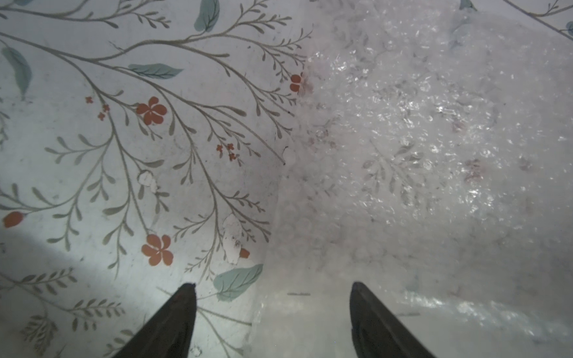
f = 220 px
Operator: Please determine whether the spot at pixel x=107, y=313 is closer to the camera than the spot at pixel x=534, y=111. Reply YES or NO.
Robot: YES
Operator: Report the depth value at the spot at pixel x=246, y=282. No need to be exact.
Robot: 13 centimetres
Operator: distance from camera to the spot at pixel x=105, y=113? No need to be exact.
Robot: 12 centimetres
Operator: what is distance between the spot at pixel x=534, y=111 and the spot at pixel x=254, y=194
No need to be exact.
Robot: 19 centimetres
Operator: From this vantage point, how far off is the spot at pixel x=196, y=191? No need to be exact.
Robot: 13 centimetres
